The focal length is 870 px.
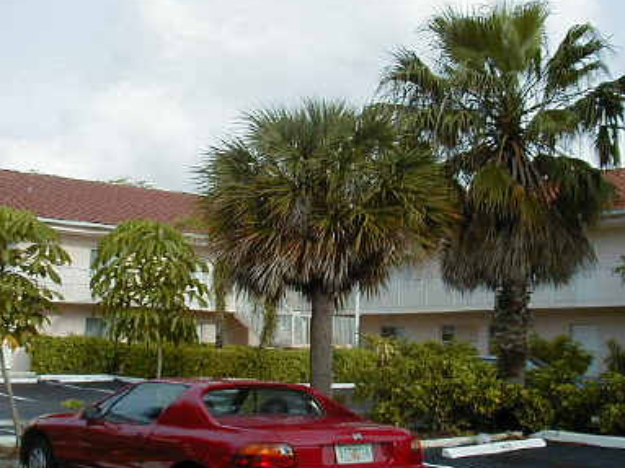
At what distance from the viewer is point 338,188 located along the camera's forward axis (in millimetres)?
12659

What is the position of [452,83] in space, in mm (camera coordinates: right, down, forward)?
(2320, -2480, 14505)

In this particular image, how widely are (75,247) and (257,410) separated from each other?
24.6 m

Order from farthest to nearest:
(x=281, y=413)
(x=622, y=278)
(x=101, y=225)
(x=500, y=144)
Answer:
(x=101, y=225)
(x=622, y=278)
(x=500, y=144)
(x=281, y=413)

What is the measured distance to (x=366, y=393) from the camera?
47.1ft

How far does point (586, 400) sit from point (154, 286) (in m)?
6.91

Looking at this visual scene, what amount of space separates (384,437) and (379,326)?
27908mm

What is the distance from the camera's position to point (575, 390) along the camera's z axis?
13.8m

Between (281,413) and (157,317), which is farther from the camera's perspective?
(157,317)

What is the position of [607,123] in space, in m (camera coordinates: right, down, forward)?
(4.85, -1.82, 14.42)

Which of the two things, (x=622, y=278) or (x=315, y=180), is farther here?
(x=622, y=278)

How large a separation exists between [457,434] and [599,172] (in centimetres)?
506

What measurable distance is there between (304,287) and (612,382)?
497 centimetres

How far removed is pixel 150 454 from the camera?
7.09 m

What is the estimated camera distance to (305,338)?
1235 inches

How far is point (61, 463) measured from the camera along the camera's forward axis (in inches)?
325

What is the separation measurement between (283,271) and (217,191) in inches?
64.8

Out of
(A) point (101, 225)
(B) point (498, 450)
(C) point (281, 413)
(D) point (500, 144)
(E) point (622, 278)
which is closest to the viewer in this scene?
(C) point (281, 413)

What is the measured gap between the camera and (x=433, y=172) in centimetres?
1317

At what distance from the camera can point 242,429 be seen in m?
6.62

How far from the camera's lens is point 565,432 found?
43.6ft

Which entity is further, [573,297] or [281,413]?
[573,297]

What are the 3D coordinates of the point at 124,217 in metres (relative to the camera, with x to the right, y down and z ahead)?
(-6.90, -0.60, 32.02)
